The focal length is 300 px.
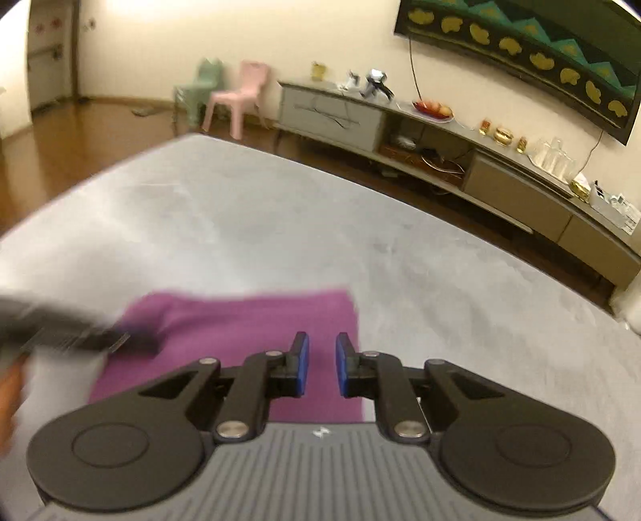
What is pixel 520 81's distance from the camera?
107.8 cm

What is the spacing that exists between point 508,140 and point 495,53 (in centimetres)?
49.1

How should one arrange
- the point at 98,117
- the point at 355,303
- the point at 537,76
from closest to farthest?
the point at 355,303 → the point at 537,76 → the point at 98,117

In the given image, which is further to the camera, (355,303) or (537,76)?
(537,76)

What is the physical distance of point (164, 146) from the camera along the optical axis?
55.2 cm

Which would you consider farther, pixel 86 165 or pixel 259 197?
pixel 86 165

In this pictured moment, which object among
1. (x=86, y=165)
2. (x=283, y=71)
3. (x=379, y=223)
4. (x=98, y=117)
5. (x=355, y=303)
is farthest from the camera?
(x=98, y=117)

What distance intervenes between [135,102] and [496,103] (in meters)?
3.399

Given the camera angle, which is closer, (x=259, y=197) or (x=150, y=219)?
(x=150, y=219)

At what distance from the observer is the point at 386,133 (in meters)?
1.439

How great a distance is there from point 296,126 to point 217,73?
1.029m

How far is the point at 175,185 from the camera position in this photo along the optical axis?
1.472 ft

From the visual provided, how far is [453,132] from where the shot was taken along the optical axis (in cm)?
122.7

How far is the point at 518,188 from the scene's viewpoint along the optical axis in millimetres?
1161

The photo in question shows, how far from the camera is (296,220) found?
42.7 cm

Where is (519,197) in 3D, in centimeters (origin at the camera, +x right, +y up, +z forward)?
(93.7, 38.0, 118.1)

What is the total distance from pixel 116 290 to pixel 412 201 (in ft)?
4.687

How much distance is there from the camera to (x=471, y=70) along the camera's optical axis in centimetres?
119.1

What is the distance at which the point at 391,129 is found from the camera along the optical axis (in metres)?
1.471

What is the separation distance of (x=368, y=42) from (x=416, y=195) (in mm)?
984

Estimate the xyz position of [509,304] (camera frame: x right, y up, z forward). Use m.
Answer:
(0.268, -0.041, 0.373)

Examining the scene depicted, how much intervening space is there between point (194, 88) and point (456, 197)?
6.602ft

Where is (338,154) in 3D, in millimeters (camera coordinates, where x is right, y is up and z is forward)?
(86, 766, 1770)
